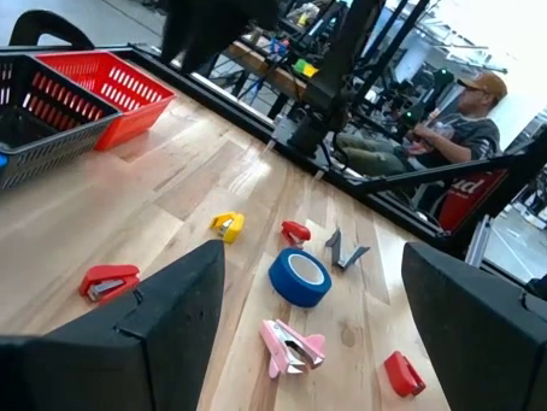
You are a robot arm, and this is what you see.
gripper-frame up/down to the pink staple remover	Down 17 cm
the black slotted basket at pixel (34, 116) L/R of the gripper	Left
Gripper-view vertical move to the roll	Down
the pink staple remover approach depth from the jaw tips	16 cm
